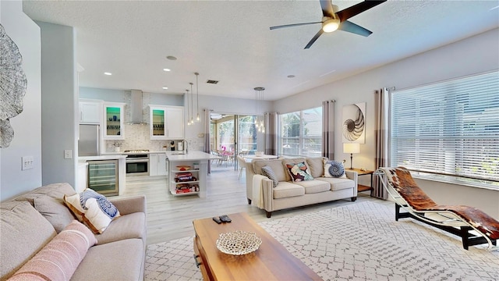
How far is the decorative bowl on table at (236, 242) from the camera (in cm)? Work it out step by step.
Endpoints: (215, 242), (262, 242)
Real size ≈ 37.6 cm
Apparent size = 262 − 215 = 47 px
Focal length ≈ 200 px
Distance from the camera = focal length × real size ÷ apparent size = 200 × 37.6 ÷ 47 = 160.0 cm
